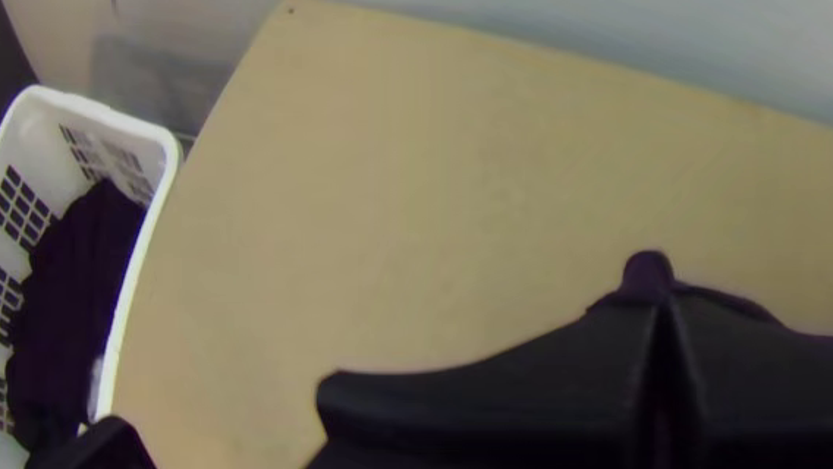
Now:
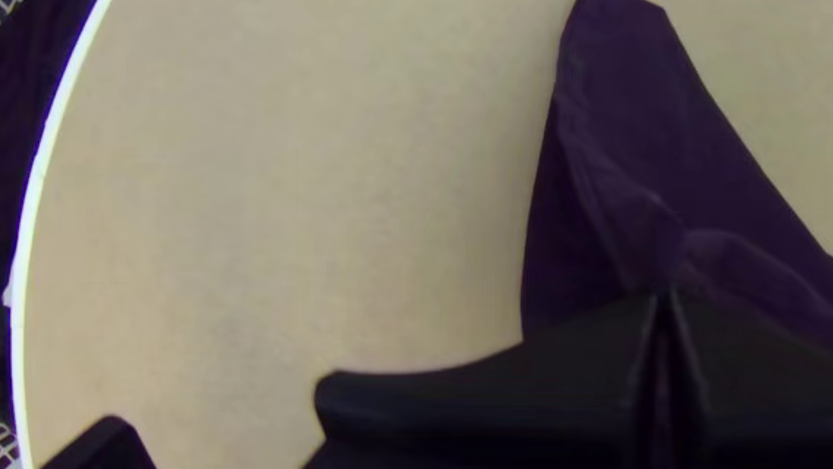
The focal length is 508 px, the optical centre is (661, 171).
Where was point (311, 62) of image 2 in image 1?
[318, 260]
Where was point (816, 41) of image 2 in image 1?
[708, 167]
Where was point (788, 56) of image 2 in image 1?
[683, 186]
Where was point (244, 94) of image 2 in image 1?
[273, 286]
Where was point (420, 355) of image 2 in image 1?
hidden
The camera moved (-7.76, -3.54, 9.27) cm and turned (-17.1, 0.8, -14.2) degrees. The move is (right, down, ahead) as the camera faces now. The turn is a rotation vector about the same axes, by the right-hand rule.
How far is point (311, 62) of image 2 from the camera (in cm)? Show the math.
In image 1: (318, 260)
Lens distortion: too large to triangulate
Depth ≈ 23.9 cm
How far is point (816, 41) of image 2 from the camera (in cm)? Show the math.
In image 1: (708, 167)
Lens distortion: too large to triangulate
Depth ≈ 43.5 cm
